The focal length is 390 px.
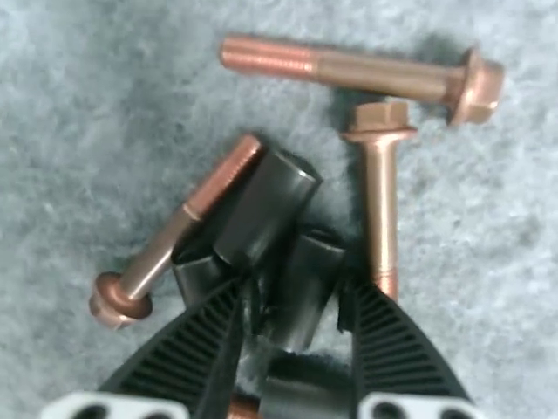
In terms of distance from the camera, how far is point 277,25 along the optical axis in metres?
0.11

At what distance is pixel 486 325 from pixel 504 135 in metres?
0.06

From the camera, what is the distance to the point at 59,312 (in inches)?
5.42

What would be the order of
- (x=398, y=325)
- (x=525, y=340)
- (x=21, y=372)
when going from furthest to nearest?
1. (x=21, y=372)
2. (x=525, y=340)
3. (x=398, y=325)

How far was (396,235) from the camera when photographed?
0.368ft

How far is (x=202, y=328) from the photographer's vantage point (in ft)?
0.32

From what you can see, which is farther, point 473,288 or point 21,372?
point 21,372

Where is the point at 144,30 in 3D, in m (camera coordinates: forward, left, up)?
(0.117, 0.043, 0.053)

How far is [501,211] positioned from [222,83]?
0.09 m

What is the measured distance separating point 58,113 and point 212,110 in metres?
0.05

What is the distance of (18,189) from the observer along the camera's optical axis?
0.432ft

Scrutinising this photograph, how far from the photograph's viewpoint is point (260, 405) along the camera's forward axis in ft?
0.39

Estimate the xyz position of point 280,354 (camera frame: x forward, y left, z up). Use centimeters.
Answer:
(12.9, 0.3, -4.8)

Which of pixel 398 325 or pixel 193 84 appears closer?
pixel 398 325

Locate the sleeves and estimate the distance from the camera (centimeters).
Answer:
(264, 208), 10.6 centimeters

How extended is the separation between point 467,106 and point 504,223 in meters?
0.04

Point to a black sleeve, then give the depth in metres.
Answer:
(307,263), 0.108 metres

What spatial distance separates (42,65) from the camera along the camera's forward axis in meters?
0.12

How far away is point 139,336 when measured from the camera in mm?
135
